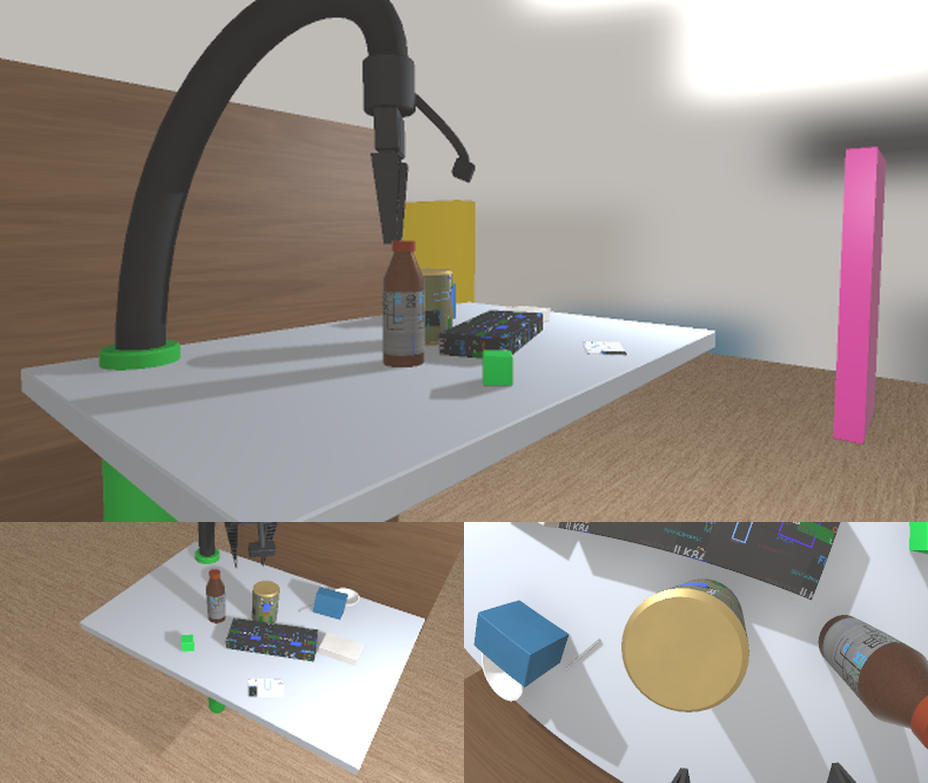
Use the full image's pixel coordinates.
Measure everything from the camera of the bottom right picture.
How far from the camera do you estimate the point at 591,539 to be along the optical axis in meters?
0.238

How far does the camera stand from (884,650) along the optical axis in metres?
0.137

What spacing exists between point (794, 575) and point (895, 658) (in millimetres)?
104

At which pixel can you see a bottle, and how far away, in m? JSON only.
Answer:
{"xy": [890, 680], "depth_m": 0.122}

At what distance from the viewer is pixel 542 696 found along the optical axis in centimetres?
30.7

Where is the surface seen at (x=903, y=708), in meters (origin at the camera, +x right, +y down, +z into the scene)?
(0.112, 0.030, 0.111)

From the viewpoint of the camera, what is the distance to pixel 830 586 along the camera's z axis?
8.73 inches

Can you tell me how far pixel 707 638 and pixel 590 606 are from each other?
0.172 metres

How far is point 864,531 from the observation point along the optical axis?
0.199 metres

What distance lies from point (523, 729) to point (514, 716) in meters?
0.043

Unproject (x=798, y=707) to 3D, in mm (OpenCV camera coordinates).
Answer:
(108, 58, 265)

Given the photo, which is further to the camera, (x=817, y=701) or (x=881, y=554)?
(x=817, y=701)

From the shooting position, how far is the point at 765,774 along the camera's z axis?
300mm

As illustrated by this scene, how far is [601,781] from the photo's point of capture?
0.583 meters

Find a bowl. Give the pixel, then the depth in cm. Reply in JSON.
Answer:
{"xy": [501, 681], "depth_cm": 29.8}

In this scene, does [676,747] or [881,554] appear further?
[676,747]

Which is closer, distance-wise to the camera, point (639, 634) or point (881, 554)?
point (639, 634)

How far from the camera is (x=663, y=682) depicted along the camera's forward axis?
152mm

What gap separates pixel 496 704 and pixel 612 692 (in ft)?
1.598

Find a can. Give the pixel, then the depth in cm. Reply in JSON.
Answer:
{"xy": [687, 646], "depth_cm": 14.3}
